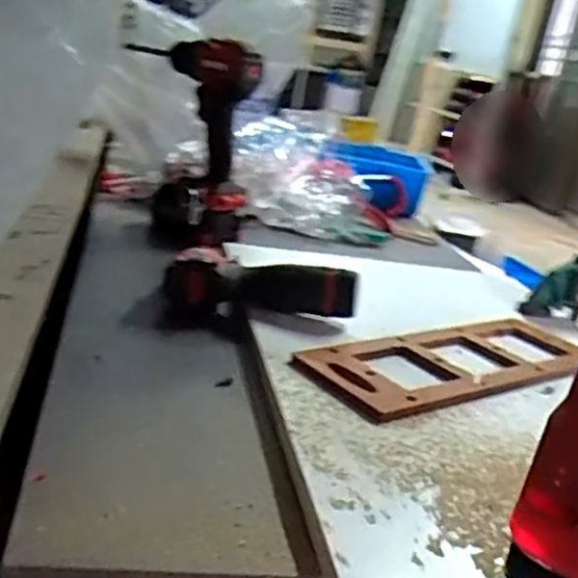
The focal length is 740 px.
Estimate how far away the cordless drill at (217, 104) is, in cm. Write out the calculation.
Edge pixels: (155, 48), (183, 241)
True size ≈ 25.4 cm
Apparent size = √((183 − 155)² + (241 − 48)²) = 195 px
Distance = focal length × true size ÷ apparent size = 740 × 25.4 ÷ 195 = 96.4 cm
